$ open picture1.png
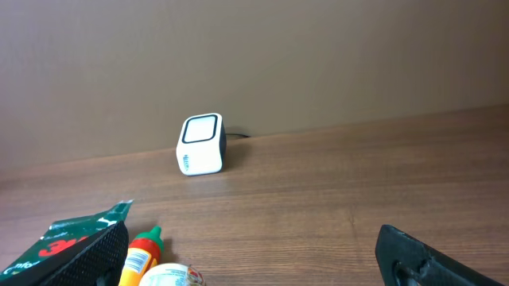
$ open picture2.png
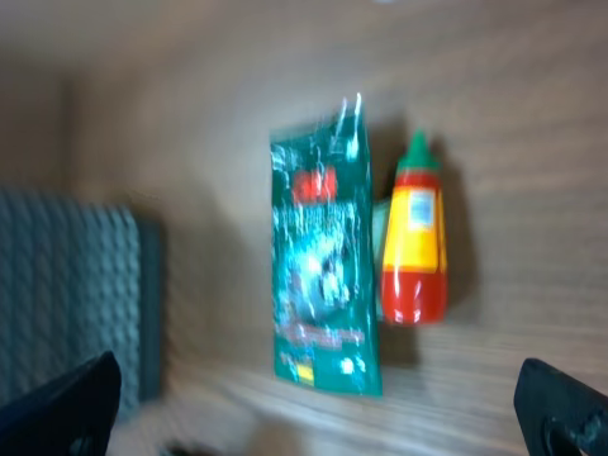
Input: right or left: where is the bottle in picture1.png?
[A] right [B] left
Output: [B] left
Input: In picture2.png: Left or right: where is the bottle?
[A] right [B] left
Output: [A] right
